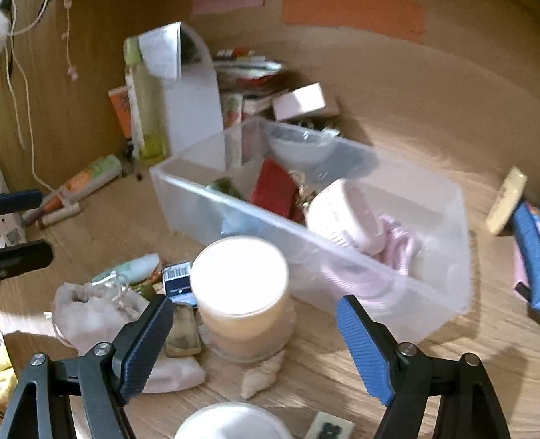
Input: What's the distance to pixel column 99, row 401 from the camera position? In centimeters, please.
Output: 3.9
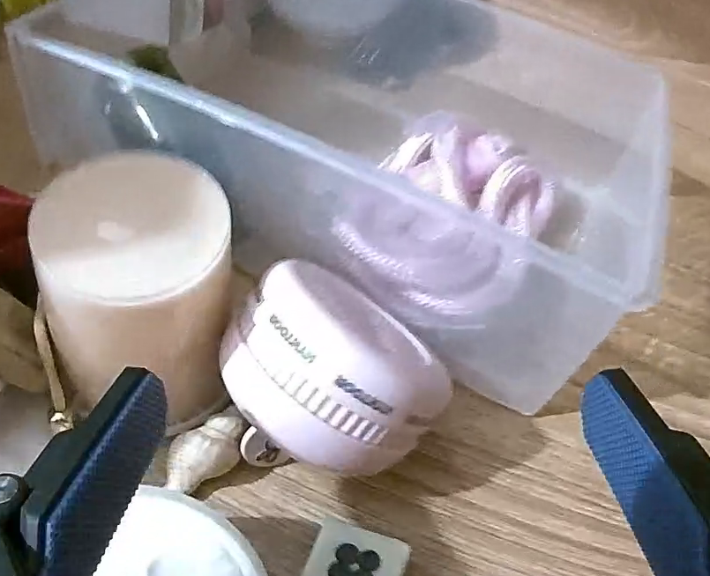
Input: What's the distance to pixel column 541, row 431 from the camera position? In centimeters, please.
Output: 17.6
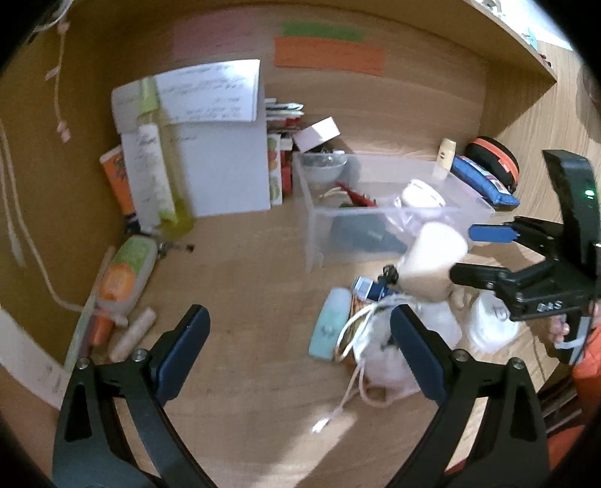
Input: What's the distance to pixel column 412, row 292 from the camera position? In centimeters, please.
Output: 21.2
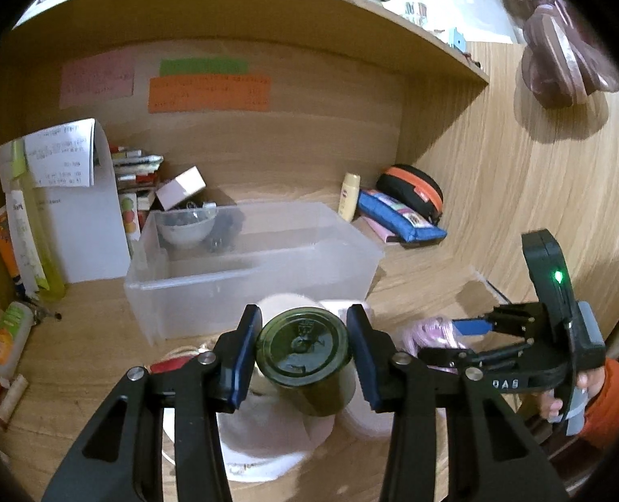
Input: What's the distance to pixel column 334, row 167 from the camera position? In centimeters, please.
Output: 48.9
